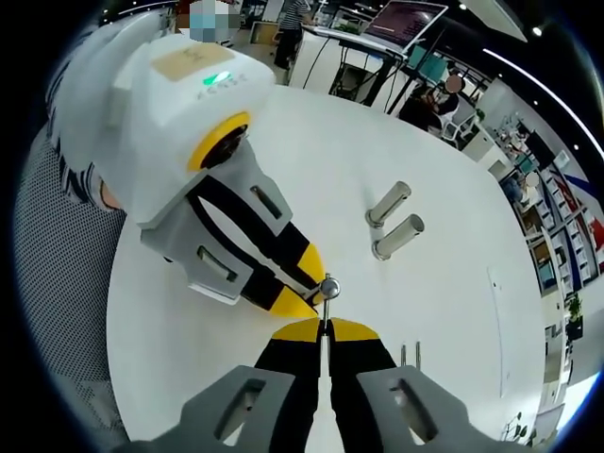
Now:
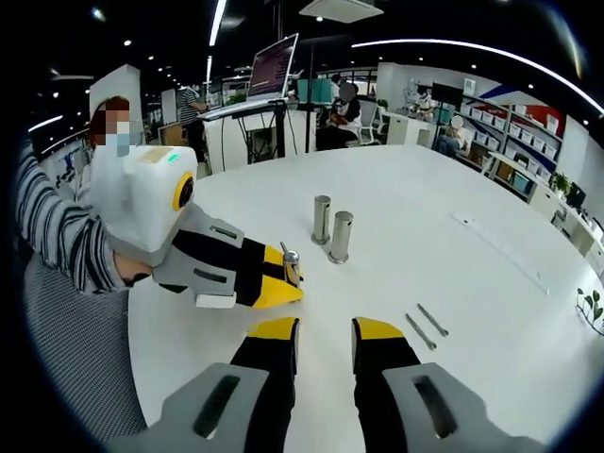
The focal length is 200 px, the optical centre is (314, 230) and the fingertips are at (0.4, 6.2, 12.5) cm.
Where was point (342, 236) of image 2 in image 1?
[401, 238]
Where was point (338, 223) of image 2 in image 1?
[405, 225]
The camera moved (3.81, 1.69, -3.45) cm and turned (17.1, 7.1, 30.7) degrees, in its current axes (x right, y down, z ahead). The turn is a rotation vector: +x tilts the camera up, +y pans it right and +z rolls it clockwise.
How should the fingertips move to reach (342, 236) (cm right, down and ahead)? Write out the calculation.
Same point in image 1: (401, 238)
Lens distortion: too large to triangulate
Estimated depth ≈ 22.0 cm
Right of the camera = (x − centre x) × depth / focal length = (342 − 314) × 22.0 / 200 = 3.1 cm
Down from the camera = (y − centre y) × depth / focal length = (236 − 230) × 22.0 / 200 = 0.7 cm
Offset = (right, down, depth) − fingertips = (3.1, 0.7, 22.0) − (0.4, 6.2, 12.5) = (2.7, -5.5, 9.5) cm
Between the fingers? no
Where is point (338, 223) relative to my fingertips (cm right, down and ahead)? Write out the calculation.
Same point in image 1: (405, 225)
Lens distortion: too large to triangulate
Estimated depth ≈ 21.4 cm
Right of the camera = (x − centre x) × depth / focal length = (338 − 314) × 21.4 / 200 = 2.6 cm
Down from the camera = (y − centre y) × depth / focal length = (223 − 230) × 21.4 / 200 = -0.7 cm
Offset = (right, down, depth) − fingertips = (2.6, -0.7, 21.4) − (0.4, 6.2, 12.5) = (2.2, -6.9, 8.9) cm
Between the fingers? no
